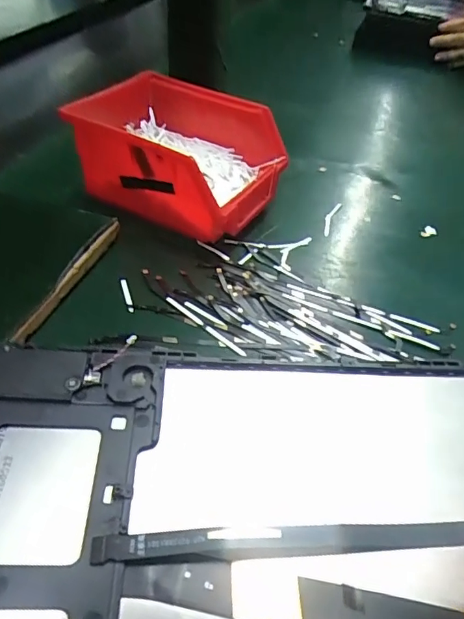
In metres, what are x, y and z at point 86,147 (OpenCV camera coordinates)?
(-0.108, -0.119, 0.364)

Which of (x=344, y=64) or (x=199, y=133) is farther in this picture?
(x=344, y=64)

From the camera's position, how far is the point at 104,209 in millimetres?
397

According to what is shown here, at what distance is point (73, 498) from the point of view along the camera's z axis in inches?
5.70

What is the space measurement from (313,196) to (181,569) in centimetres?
35.7

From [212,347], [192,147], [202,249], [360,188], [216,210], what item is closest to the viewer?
[212,347]

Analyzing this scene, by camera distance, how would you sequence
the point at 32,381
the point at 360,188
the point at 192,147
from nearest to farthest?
the point at 32,381, the point at 192,147, the point at 360,188

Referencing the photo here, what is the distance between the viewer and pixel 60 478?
14.9 centimetres

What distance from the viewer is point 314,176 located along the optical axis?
46.1cm

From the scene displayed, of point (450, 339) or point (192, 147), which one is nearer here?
point (450, 339)

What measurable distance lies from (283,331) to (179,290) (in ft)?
0.248

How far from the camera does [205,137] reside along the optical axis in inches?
16.25

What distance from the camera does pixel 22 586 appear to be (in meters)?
0.127

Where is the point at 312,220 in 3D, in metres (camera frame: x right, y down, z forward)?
(0.066, -0.074, 0.407)

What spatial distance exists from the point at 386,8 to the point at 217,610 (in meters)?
0.840

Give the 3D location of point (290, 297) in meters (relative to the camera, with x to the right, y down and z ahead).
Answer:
(0.040, -0.008, 0.331)

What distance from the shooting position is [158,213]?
0.373 meters

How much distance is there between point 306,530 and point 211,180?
289 mm

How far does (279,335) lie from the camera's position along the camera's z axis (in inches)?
12.11

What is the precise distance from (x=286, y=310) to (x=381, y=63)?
21.90 inches

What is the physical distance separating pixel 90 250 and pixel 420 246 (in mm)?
252

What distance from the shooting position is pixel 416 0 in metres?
0.750

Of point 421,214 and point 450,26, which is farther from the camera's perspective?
point 450,26
